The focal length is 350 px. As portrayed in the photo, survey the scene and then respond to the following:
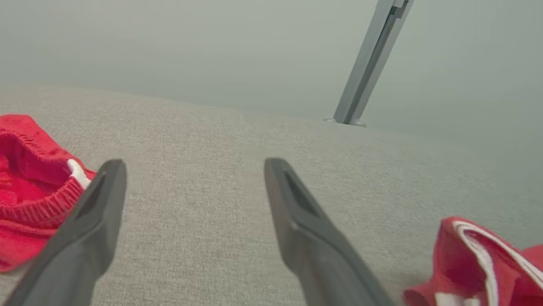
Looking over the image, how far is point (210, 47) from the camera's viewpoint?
27.52 inches

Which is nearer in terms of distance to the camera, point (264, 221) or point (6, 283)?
point (6, 283)

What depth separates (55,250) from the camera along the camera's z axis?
2.60 inches

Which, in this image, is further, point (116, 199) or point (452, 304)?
point (452, 304)

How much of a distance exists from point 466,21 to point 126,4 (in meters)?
0.679

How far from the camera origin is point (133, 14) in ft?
2.083

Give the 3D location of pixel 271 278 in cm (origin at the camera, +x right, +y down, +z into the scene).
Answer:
(-0.1, 8.3, 24.6)

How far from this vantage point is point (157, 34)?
66.6 centimetres

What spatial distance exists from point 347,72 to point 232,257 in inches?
24.33

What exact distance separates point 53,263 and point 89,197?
0.065ft

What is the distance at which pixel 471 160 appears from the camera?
0.485 m

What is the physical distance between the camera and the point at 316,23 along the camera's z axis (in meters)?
0.712

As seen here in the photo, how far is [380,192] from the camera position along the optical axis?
0.359 metres

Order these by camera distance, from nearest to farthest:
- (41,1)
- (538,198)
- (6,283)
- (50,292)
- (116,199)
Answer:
(50,292)
(116,199)
(6,283)
(538,198)
(41,1)

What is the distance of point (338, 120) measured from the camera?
84.8 centimetres

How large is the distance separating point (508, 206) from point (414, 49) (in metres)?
0.478

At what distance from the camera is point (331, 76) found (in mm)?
787

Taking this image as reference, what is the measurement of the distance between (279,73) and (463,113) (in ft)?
1.461

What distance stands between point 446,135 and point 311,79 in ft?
1.213

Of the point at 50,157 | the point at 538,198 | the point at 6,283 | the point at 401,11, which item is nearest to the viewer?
the point at 6,283

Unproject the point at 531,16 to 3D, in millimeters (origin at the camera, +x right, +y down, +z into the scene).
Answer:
(517, -276, 773)

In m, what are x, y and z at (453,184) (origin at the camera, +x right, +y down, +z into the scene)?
(0.186, 0.032, 0.411)
